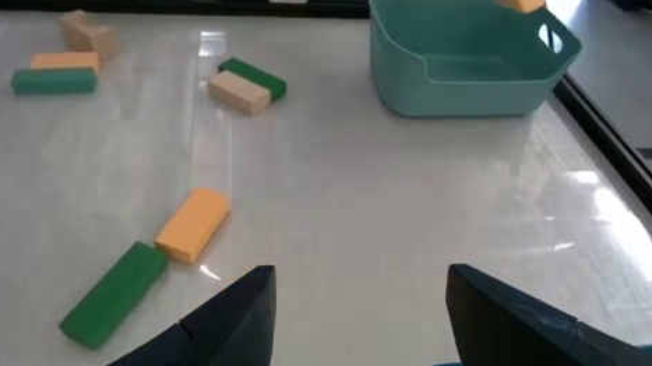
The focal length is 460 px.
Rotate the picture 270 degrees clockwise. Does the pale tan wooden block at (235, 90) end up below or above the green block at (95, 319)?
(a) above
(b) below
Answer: (a) above
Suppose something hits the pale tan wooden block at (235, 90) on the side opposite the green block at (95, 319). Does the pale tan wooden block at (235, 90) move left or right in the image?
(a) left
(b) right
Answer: (a) left
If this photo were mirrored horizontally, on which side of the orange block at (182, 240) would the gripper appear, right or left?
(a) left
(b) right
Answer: (a) left
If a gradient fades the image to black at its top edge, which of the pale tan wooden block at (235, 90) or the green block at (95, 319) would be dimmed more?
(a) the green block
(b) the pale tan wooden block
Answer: (b) the pale tan wooden block
